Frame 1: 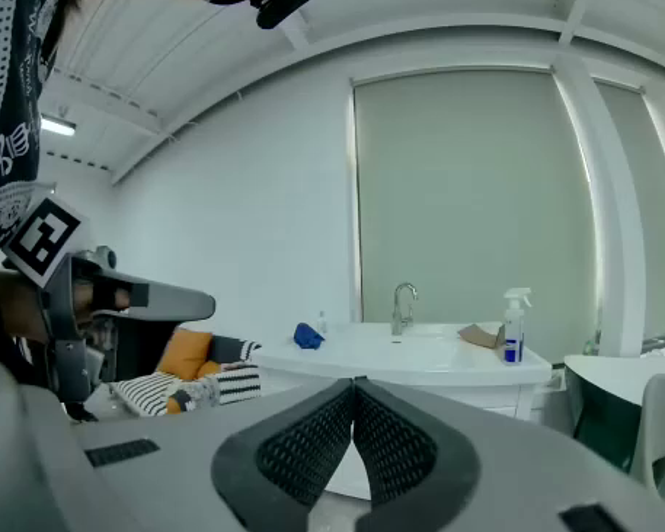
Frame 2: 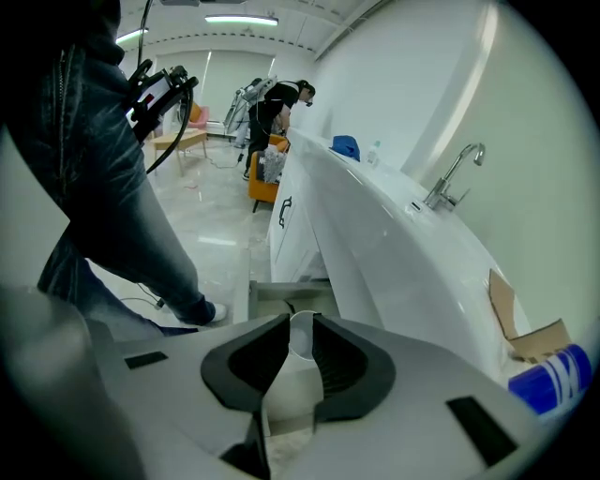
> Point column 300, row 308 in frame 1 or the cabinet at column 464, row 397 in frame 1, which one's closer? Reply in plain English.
The cabinet at column 464, row 397 in frame 1 is in front.
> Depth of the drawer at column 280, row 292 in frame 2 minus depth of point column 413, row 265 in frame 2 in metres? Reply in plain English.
That's about 0.21 m.
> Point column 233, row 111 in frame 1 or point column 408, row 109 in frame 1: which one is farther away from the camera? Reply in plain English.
It's point column 233, row 111 in frame 1.
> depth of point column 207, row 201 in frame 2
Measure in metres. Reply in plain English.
About 1.17 m from the camera.
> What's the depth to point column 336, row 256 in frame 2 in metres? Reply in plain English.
Depth: 0.21 m.
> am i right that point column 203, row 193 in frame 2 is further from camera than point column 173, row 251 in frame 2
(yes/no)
yes
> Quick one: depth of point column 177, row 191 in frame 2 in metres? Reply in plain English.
It's about 1.12 m away.
